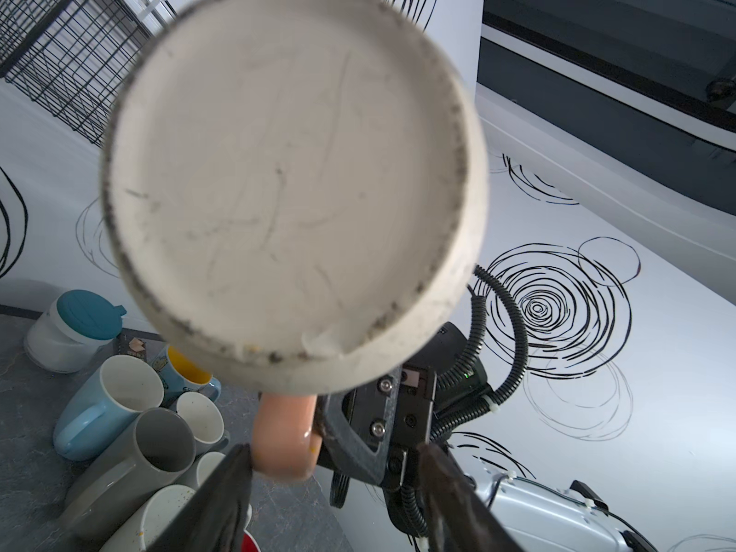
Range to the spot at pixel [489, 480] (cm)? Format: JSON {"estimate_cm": 28.7}
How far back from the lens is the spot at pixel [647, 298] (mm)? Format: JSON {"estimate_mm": 750}
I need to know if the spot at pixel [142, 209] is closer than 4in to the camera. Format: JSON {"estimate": true}
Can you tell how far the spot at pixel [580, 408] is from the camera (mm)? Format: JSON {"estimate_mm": 719}
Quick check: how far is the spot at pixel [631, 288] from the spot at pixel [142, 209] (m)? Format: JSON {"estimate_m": 0.950}
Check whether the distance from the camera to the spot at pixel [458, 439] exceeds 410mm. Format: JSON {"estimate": true}
